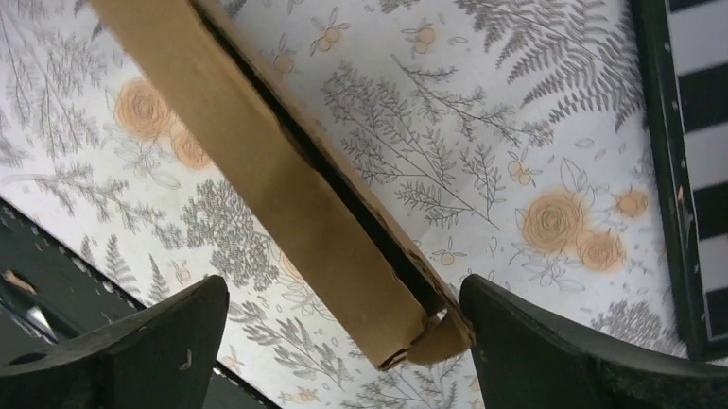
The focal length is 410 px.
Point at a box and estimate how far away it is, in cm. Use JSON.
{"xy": [337, 233], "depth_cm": 15.3}
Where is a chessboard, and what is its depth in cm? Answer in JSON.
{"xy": [687, 28], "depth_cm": 24.2}
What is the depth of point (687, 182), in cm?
25.8
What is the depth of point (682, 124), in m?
0.25
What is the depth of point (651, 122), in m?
0.27
